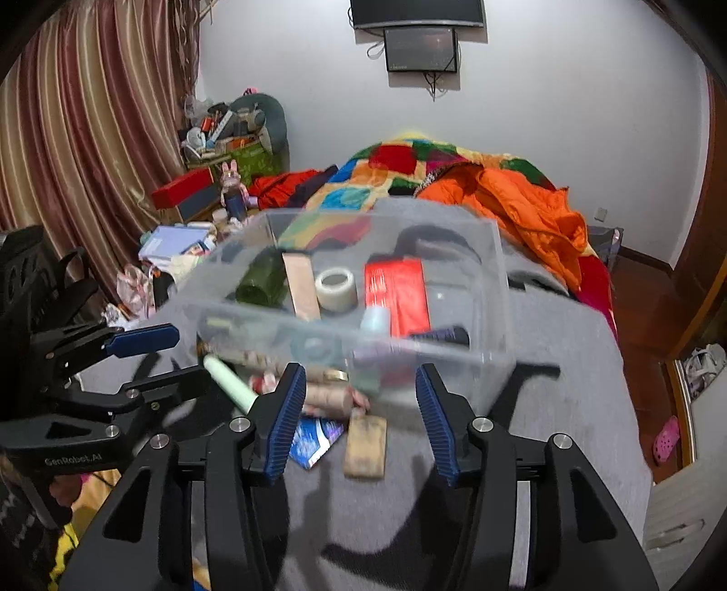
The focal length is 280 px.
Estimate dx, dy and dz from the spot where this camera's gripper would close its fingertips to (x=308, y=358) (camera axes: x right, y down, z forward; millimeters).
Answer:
(-34, 1, 52)

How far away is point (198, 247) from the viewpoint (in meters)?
0.816

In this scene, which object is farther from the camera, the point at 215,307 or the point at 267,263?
the point at 267,263

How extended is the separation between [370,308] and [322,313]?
2.38 inches

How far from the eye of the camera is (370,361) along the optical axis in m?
0.159

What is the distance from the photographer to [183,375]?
0.126 metres

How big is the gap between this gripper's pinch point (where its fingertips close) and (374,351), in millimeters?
25

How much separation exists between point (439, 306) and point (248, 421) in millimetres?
218

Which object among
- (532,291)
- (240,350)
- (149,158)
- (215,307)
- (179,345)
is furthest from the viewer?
(149,158)

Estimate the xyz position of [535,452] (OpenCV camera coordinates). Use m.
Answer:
(0.055, 0.046, 0.064)

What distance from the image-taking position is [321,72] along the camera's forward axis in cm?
133.0

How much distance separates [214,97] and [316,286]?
7.680 ft

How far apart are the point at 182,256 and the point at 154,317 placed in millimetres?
587

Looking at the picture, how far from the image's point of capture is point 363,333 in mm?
148

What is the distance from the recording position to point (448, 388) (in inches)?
6.02

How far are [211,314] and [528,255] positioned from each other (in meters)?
0.457

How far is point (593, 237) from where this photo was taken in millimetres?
1145

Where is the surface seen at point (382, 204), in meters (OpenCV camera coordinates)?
(0.042, -0.169, 0.467)

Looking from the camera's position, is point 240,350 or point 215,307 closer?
point 215,307

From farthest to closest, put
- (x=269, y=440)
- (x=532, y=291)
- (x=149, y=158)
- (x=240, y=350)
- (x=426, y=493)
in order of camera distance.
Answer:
(x=149, y=158), (x=532, y=291), (x=240, y=350), (x=426, y=493), (x=269, y=440)

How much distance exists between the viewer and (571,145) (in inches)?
43.52

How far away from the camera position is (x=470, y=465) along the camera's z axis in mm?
63

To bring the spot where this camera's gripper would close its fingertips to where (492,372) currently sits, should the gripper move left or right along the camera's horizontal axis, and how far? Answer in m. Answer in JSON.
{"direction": "right", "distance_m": 0.067}

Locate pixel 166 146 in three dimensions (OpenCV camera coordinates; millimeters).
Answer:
(-1289, -1045, 1351)

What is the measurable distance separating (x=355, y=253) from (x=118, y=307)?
89.6cm

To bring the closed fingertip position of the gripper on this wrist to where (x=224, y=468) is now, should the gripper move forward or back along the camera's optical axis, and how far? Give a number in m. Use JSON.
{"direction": "back", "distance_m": 0.073}

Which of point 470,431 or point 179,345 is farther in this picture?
point 179,345
